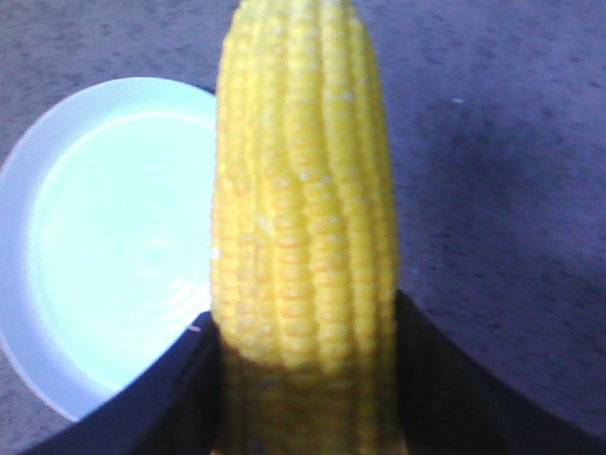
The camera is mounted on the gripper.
Q1. Is the point at (x=464, y=195) or is the point at (x=115, y=246) the farther one from the camera?
A1. point at (x=115, y=246)

Q2. From the camera, how far is the point at (x=409, y=74), in cm? Round it. Just the number.
A2. 24

Q3. Note to self: check how much farther the point at (x=538, y=87) is from the camera than the point at (x=396, y=439). I need it in cm. Round it. Just the number.
A3. 16

Q4. What distance separates the point at (x=181, y=122) from the camera, in cm? Round it. Just the number.
A4. 25

Q5. Report the point-to-point distance between the point at (x=464, y=195) and the point at (x=409, y=74). I need it in cm. Round it. Just the number.
A5. 7

